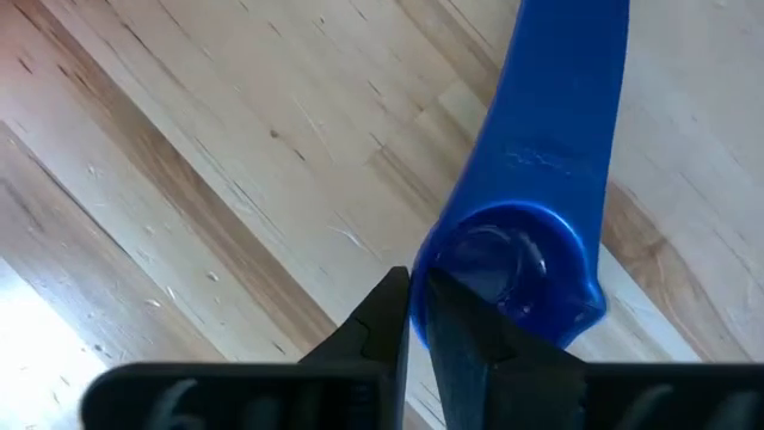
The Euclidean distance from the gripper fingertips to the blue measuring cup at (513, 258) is 2.8 cm.
